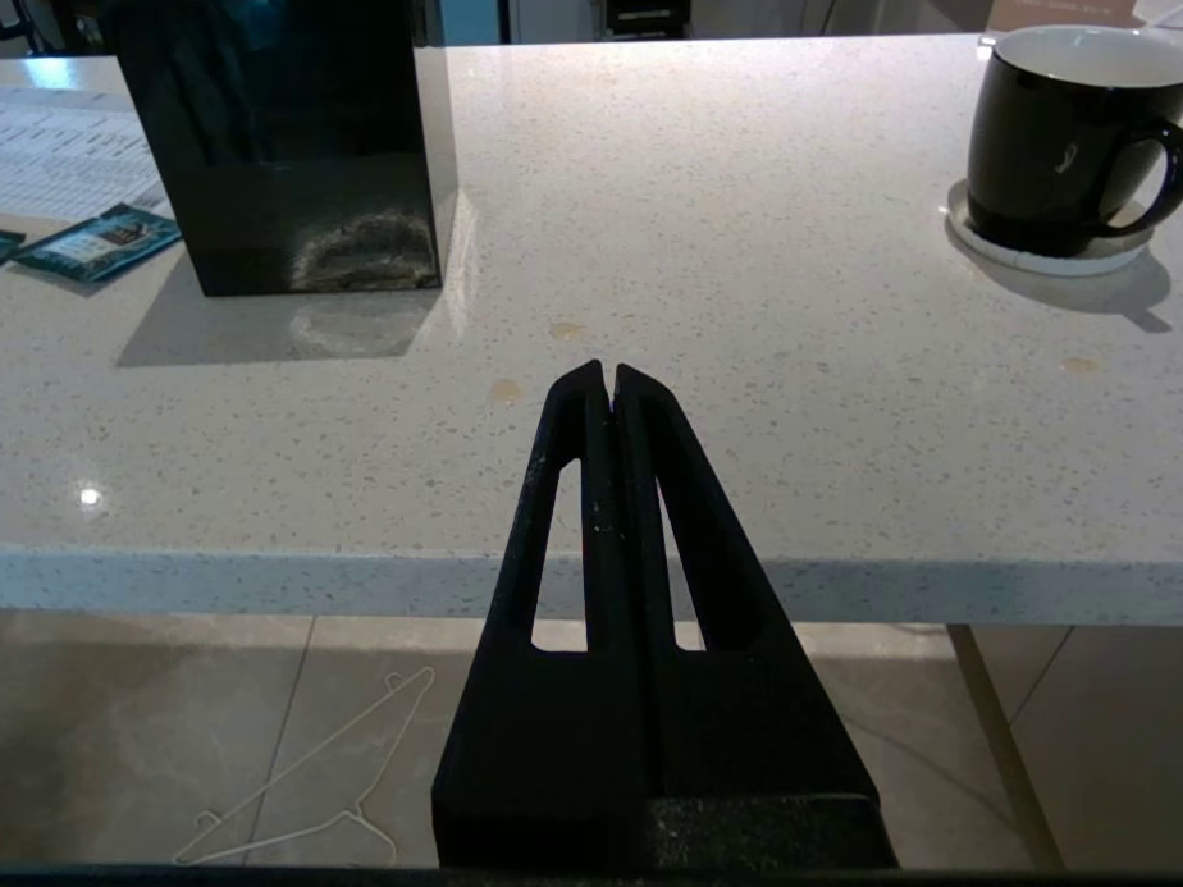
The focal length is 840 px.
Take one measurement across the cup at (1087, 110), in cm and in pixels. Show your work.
Real size ≈ 11.5 cm
Edges: (1075, 253), (1094, 28)
Apparent size = √((1094 − 1075)² + (253 − 28)²) = 226 px
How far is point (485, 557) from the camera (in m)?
0.294
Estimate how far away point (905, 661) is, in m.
1.211
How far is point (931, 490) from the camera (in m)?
0.319
